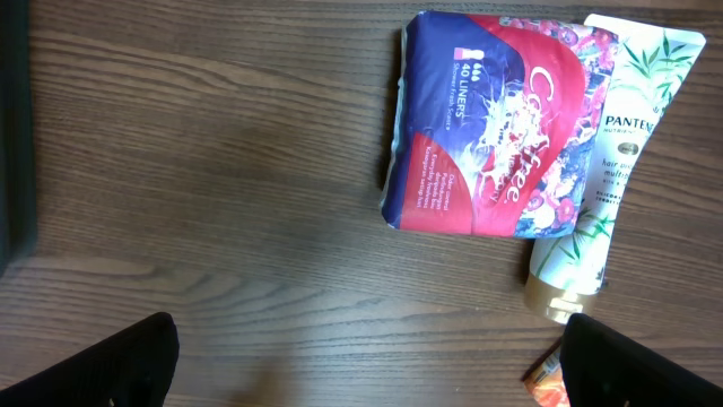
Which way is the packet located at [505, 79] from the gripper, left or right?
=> right
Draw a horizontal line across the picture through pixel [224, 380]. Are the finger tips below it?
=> no
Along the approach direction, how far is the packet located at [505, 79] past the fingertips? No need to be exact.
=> approx. 6 in
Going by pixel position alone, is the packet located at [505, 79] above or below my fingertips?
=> above
